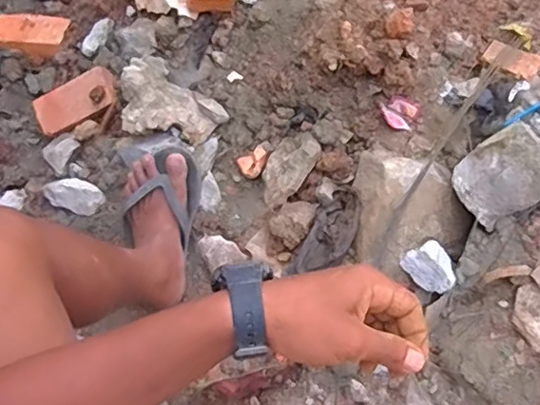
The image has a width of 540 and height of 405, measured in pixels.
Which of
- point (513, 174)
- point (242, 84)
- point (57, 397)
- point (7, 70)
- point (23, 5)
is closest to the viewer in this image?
point (57, 397)

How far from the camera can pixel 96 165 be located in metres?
1.049

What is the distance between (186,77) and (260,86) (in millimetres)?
148

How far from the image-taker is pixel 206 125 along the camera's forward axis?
3.196 ft

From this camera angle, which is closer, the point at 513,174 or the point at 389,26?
the point at 513,174

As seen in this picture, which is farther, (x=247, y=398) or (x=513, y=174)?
(x=247, y=398)

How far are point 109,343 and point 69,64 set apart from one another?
3.027ft

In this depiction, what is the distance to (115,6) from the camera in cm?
114.3

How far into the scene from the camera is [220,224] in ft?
3.125

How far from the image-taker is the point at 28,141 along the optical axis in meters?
1.185

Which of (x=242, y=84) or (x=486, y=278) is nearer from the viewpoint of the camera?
(x=486, y=278)

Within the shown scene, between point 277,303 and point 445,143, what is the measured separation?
0.572 metres

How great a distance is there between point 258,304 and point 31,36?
1.024 metres

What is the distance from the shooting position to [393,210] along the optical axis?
854mm

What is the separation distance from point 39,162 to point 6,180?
0.235 feet

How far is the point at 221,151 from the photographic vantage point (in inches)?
38.41

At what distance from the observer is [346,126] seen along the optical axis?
3.055ft

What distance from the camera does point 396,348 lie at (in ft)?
1.353

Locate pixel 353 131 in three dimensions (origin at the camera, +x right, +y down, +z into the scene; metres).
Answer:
(0.135, -0.115, 0.932)

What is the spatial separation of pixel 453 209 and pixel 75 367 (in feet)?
2.184

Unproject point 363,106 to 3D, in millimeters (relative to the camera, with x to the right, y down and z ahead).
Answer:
(151, -155, 926)

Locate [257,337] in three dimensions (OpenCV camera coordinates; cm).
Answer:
(-0.9, 9.4, 39.9)

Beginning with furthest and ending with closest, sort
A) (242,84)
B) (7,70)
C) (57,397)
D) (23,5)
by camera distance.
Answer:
(23,5) → (7,70) → (242,84) → (57,397)
